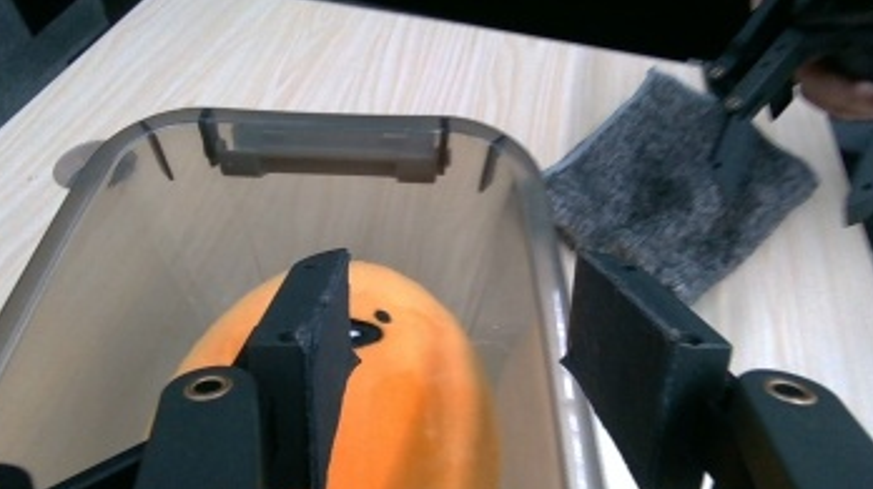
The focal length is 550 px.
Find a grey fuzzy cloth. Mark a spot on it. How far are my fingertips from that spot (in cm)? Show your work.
Where the fingertips would meet: pixel (460, 292), depth ≈ 11.4 cm
Grey fuzzy cloth: pixel (645, 211), depth ≈ 33.1 cm
Forward = object depth − fingertip depth = 33.1 − 11.4 = 21.7 cm
Right of the fingertips ≈ 13.1 cm
Down from the fingertips ≈ -3.4 cm
Straight-line distance = √(forward² + right² + down²) = √(21.7² + 13.1² + (-3.4)²) = 25.6 cm
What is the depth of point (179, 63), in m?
0.445
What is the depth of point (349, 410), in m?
0.163
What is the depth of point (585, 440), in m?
0.138
